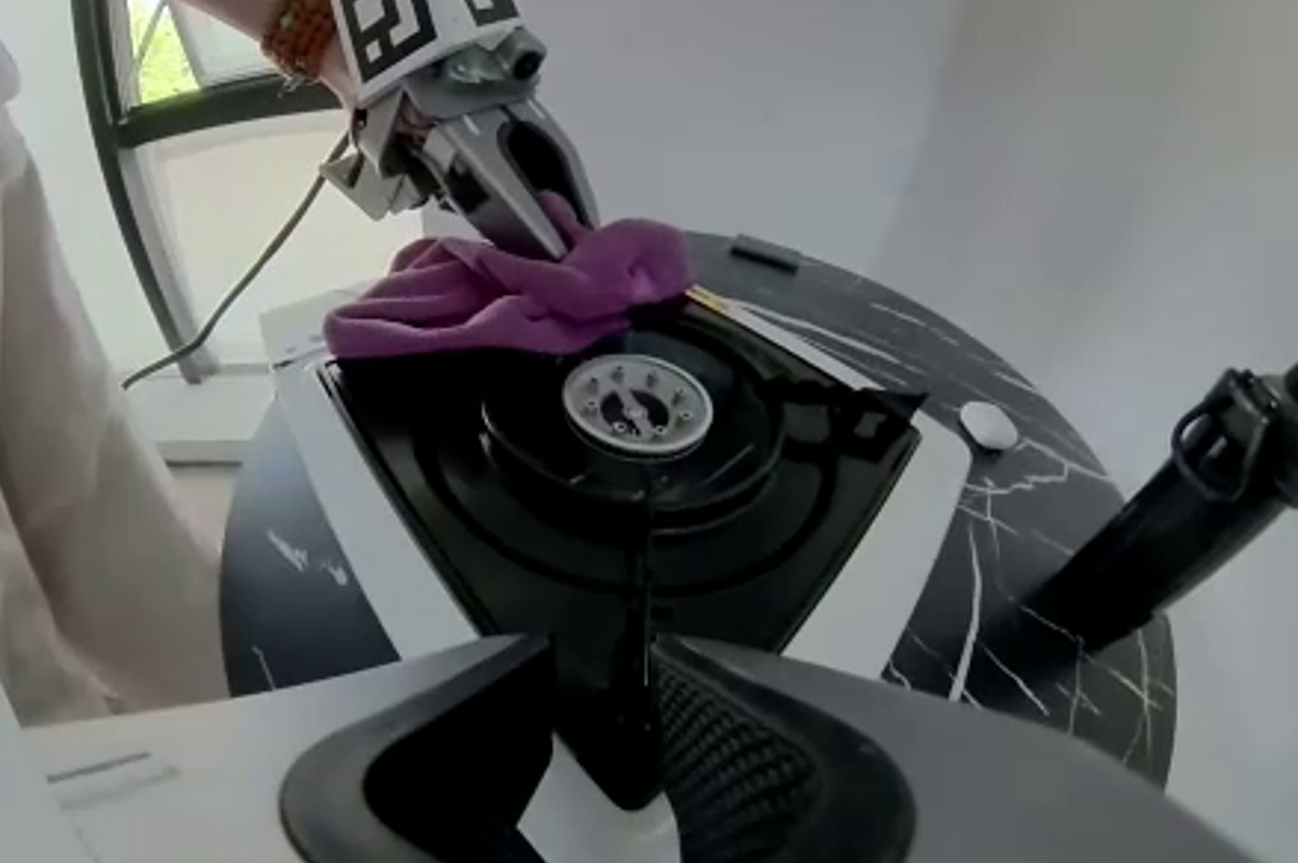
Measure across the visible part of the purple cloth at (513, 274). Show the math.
Real span ≈ 16.1 cm
Endpoints: (384, 277), (689, 272)
Span in the image = √((689 - 384)² + (277 - 272)²) = 305 px
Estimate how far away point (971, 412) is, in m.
0.344
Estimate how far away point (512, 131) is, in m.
0.232
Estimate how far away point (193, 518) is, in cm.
96.2
